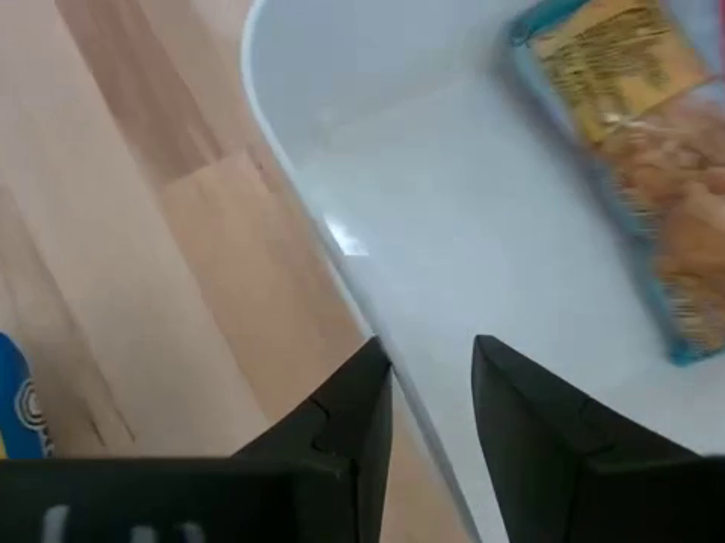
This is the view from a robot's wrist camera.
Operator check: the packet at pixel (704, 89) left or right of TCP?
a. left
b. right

b

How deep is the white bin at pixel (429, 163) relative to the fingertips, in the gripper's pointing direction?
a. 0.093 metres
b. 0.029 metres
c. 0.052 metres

a

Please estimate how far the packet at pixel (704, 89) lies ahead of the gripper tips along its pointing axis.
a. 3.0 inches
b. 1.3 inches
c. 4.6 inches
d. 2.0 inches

a

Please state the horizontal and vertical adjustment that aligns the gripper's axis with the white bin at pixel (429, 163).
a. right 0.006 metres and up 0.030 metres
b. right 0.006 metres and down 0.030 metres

a

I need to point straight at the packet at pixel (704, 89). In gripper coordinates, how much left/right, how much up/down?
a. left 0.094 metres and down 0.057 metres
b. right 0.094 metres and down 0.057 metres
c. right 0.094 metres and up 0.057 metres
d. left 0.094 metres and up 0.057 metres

c

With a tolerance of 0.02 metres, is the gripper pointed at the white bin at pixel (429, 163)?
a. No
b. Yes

a

